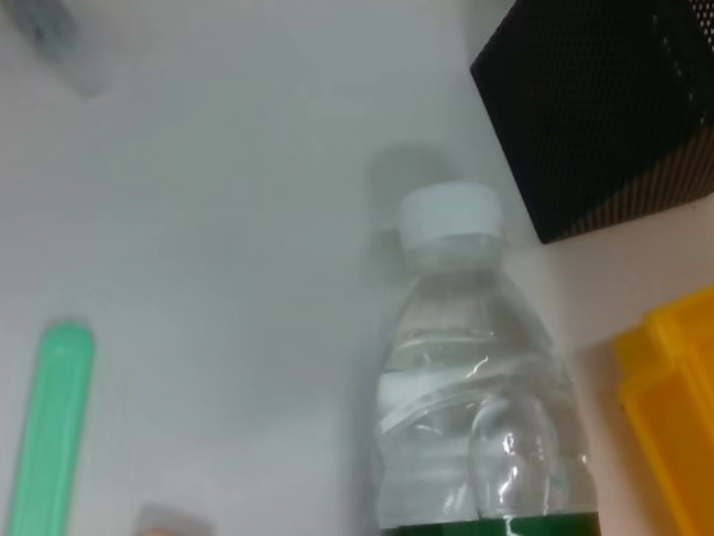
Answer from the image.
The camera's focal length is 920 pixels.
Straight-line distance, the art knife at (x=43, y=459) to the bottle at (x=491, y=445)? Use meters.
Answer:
Straight line: 0.126 meters.
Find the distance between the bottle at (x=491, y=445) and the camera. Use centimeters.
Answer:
24.0 centimeters.
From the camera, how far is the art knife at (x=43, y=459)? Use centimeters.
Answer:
Roughly 26.3 centimeters.
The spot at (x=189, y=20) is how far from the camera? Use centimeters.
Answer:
31.3 centimeters.
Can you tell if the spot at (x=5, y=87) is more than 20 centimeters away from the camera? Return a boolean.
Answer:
True
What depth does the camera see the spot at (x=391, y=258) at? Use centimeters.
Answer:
Around 30.5 centimeters.
